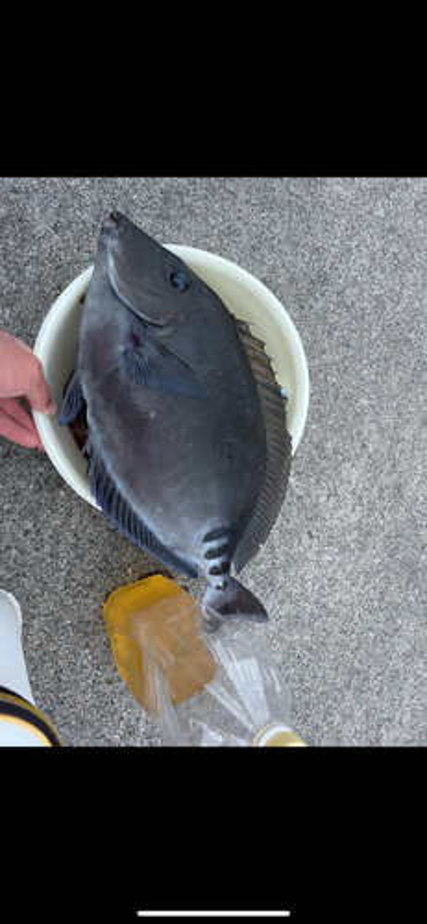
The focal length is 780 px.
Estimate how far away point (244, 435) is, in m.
0.613
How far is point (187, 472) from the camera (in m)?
0.601
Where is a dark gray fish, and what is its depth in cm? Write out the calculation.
Pixel: (178, 416)
Endpoints: (115, 213), (237, 612)
Size in pixels = sqrt((237 - 115)^2 + (612 - 213)^2) = 417 px
Physical size ≈ 32.7 cm
Distance = focal length * physical size / size in pixels = 780 * 32.7 / 417 = 61.2 cm
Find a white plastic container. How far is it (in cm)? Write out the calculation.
Pixel: (235, 302)
Endpoints: (48, 385), (289, 318)
Size in pixels = sqrt((289 - 48)^2 + (385 - 318)^2) = 250 px
Physical size ≈ 21.4 cm
Distance = focal length * physical size / size in pixels = 780 * 21.4 / 250 = 66.8 cm
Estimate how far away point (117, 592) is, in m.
0.822
